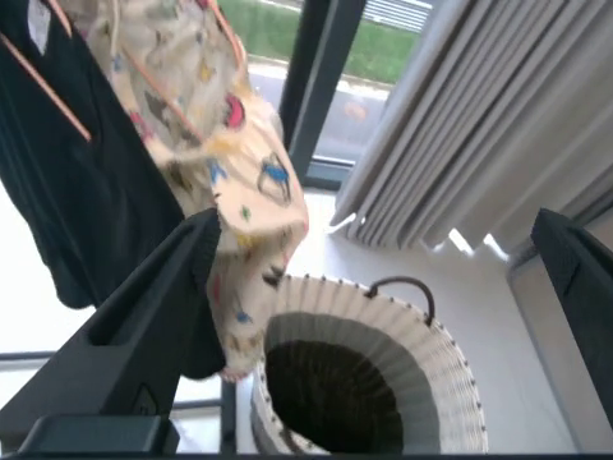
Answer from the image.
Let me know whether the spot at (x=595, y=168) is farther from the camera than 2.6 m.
No
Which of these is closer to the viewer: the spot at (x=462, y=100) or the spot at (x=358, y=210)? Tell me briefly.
Should be the spot at (x=462, y=100).
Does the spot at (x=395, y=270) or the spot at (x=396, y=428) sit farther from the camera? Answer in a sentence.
The spot at (x=395, y=270) sits farther back.
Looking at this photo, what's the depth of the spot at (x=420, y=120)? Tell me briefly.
1.12 m from the camera.
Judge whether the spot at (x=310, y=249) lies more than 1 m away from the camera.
Yes
